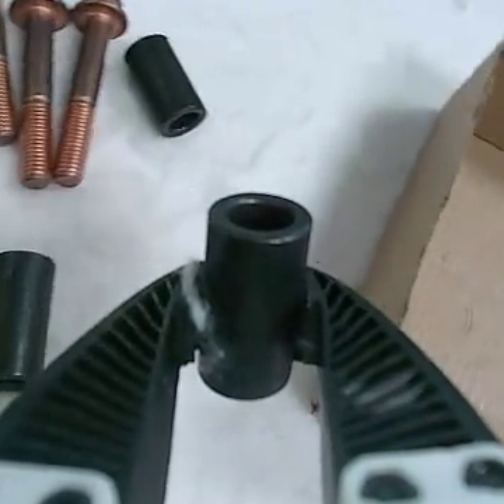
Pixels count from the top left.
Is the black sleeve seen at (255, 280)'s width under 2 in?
yes
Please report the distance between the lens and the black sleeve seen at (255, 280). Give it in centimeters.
11.8 cm
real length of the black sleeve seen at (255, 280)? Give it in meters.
0.042 m
